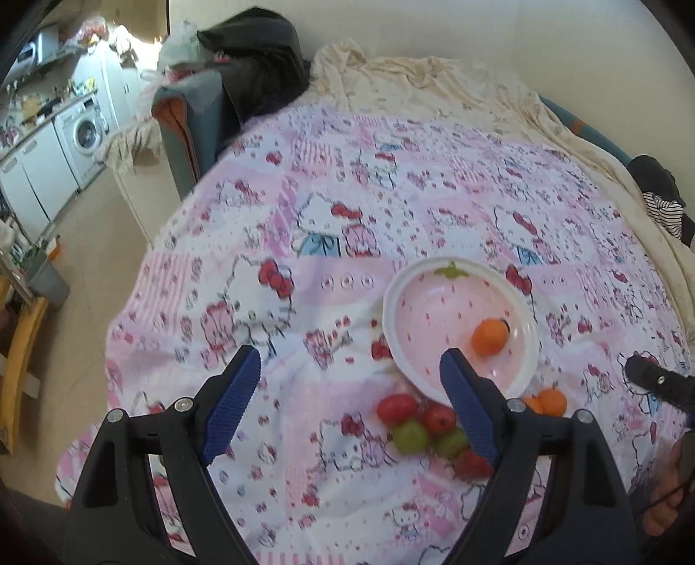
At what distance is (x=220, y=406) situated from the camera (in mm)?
71

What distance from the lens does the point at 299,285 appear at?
28.4 cm

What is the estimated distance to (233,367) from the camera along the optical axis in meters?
0.093

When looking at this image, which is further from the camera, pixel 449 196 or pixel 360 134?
pixel 360 134

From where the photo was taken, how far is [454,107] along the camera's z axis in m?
0.920

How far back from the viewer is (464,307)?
12.22 inches

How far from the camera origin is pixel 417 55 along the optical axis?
3.457ft

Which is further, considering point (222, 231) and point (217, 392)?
point (222, 231)

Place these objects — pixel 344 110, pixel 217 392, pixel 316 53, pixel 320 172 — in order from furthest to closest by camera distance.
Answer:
pixel 316 53, pixel 344 110, pixel 320 172, pixel 217 392

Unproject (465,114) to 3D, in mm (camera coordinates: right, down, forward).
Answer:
(478, -676, 873)

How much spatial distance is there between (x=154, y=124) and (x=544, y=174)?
1047mm

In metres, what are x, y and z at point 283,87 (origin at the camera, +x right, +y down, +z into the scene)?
(-0.265, -0.772, 0.852)

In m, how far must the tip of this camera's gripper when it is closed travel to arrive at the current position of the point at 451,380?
0.054

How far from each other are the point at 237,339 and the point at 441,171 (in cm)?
47.0

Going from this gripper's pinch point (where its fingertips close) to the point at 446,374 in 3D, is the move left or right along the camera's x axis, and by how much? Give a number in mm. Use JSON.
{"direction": "right", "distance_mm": 41}

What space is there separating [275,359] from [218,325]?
0.072 meters

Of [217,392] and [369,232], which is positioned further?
[369,232]

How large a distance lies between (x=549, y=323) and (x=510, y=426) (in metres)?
0.324

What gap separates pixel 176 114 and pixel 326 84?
0.837 m

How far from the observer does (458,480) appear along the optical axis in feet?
0.552

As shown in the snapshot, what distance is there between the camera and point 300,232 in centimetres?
32.9

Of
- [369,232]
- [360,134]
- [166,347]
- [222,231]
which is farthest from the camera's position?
[360,134]

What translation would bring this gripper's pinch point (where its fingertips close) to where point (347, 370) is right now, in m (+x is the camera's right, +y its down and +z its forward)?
(-0.002, 0.050, 0.109)

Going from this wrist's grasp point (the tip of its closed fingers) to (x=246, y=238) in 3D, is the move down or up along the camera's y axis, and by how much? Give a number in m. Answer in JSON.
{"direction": "up", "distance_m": 0.082}

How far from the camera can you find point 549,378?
0.236 m

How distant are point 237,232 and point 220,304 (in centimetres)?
9.4

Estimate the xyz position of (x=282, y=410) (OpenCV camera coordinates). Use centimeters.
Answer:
(-5.7, 11.1, 20.3)
